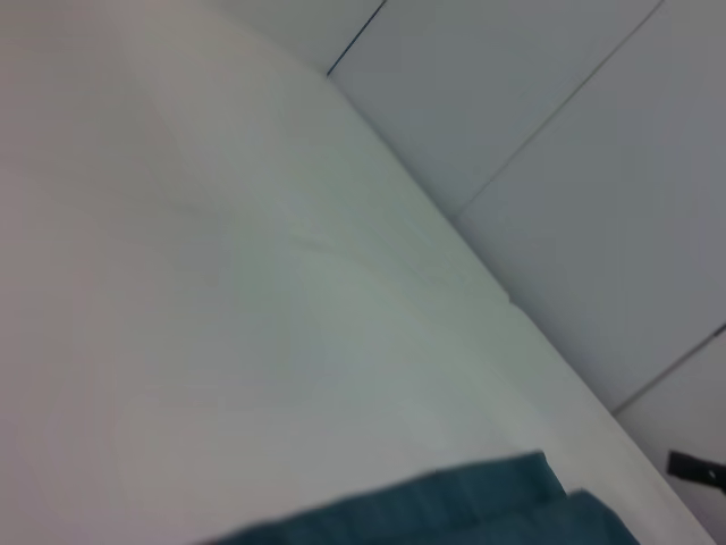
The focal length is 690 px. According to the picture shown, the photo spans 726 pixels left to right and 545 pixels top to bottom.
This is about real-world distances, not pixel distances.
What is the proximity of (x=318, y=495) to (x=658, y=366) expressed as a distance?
67.8 cm

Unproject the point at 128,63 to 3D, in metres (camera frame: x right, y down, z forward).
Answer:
(-0.213, -0.201, 0.654)

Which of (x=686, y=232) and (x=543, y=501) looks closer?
(x=543, y=501)

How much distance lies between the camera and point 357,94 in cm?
127.6

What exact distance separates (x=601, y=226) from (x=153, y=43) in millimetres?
630

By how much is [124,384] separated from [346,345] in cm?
21.7

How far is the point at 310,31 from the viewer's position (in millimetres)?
1220

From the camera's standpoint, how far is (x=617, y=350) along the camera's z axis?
94.0 cm

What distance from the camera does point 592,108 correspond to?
1002mm

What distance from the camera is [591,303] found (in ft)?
3.177

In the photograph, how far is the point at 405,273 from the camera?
75.4cm

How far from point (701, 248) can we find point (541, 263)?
21.3 centimetres

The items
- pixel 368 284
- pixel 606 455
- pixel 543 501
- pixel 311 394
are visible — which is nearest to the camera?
pixel 311 394

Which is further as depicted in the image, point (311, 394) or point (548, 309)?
point (548, 309)

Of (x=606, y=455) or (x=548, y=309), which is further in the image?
(x=548, y=309)

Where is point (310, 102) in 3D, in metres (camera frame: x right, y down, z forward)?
(-0.069, -0.264, 1.049)

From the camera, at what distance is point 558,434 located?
27.77 inches

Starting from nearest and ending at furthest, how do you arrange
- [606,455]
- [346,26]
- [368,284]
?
[368,284]
[606,455]
[346,26]

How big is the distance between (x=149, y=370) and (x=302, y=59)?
3.288 feet

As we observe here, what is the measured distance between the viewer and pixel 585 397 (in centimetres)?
87.5

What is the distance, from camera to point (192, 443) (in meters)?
0.333

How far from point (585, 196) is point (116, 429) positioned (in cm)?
83.0

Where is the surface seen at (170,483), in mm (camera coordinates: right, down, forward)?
(-81, 91, 306)
